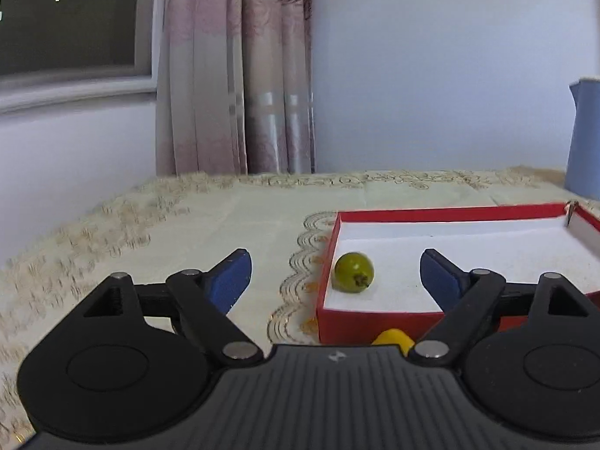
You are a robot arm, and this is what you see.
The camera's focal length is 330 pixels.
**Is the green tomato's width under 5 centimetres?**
Yes

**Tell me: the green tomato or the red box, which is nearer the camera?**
The green tomato

